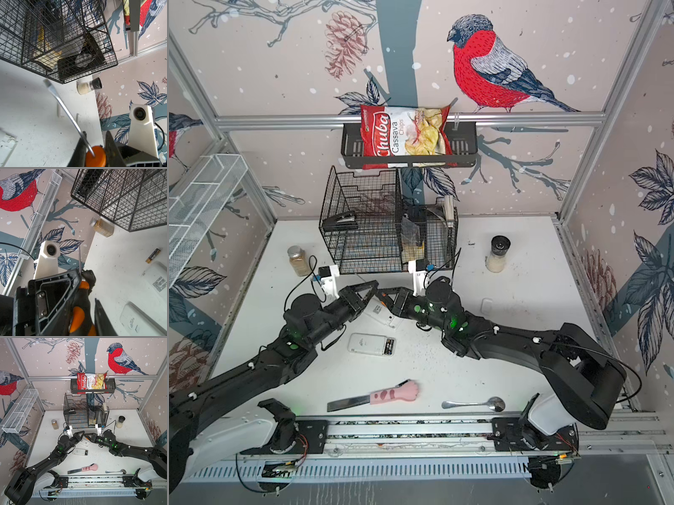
The distance separating the screwdriver @ (95, 156) from the fingertips is 1 in.
